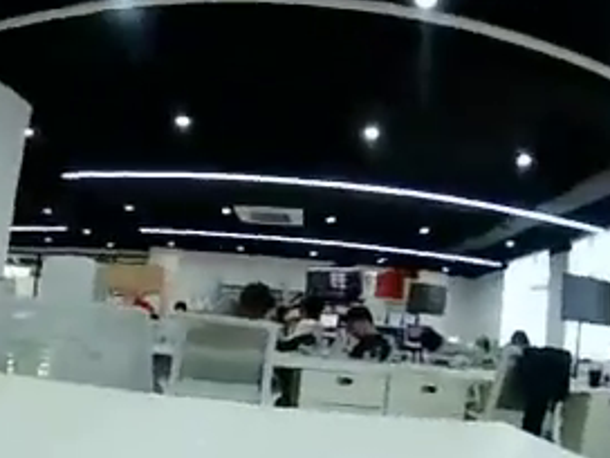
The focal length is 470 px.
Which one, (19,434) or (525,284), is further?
(525,284)

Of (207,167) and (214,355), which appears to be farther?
(207,167)

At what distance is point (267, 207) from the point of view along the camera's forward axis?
477.8 cm

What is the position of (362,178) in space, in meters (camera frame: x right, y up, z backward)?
(0.616, 0.543, -5.015)

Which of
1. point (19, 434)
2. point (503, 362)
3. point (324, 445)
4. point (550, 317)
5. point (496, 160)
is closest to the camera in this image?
point (19, 434)

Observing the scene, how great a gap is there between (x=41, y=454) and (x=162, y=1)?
2.535 meters

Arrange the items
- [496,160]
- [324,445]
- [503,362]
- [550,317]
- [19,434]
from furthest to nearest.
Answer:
[550,317], [496,160], [503,362], [324,445], [19,434]

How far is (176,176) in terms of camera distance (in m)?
4.535

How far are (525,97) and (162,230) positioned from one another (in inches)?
141.59

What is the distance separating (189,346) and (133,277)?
101.7 cm

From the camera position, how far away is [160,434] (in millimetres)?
489

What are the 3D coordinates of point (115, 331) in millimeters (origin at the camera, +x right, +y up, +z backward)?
(-434, -231, -1009)

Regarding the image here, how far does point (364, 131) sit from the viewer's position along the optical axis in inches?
168.04

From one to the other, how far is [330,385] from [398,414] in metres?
0.351

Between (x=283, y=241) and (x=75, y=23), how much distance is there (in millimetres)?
2865

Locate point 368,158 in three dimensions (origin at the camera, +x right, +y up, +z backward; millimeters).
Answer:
(661, 723, -4764)

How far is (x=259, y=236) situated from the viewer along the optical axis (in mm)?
4685

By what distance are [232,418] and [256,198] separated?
13.740 feet

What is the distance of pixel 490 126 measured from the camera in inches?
155.30

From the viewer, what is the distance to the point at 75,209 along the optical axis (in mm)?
4463

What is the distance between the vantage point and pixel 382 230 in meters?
4.888

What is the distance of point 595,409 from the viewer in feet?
6.726

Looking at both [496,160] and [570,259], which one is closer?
[496,160]
